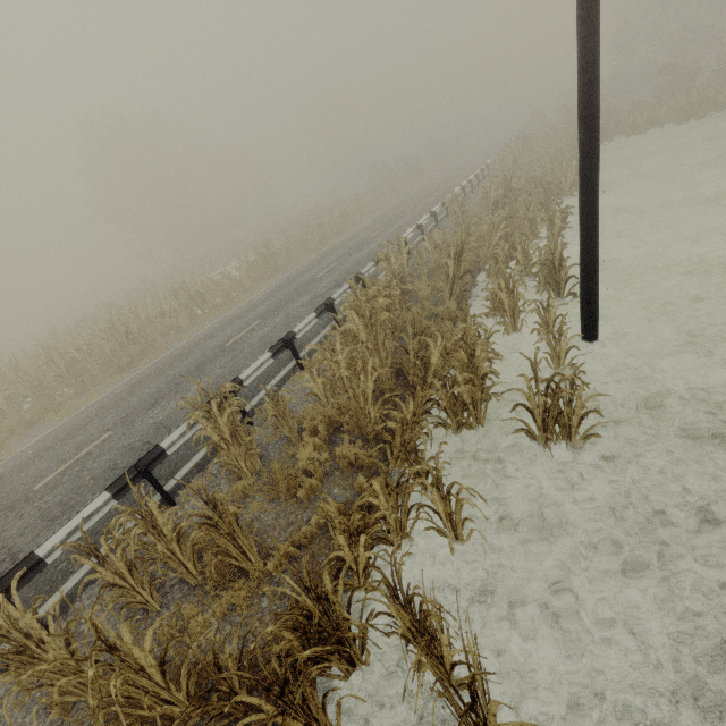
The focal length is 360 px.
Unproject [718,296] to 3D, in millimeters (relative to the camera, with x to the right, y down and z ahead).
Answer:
(7275, -1358, 7426)

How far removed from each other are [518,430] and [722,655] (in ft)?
8.95

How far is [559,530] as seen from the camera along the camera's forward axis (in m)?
4.36

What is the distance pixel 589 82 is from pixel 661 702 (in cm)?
681

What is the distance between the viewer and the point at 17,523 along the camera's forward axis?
676 centimetres

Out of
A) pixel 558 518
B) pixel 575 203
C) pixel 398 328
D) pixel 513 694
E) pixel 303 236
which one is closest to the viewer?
pixel 513 694

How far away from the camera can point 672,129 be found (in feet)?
73.3

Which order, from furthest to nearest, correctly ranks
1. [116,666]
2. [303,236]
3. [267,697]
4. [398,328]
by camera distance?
[303,236] → [398,328] → [267,697] → [116,666]

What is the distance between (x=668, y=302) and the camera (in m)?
7.80

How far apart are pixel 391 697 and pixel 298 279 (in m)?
15.5

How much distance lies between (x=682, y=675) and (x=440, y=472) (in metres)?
2.50

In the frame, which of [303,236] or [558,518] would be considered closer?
[558,518]

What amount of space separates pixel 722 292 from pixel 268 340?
430 inches

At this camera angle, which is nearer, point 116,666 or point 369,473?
point 116,666

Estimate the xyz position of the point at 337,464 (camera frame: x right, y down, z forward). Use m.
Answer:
(-0.41, 1.61, 5.76)

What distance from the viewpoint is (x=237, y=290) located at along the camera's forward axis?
19609 millimetres

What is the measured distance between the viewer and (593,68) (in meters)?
4.77

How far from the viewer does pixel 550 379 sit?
4.57 meters
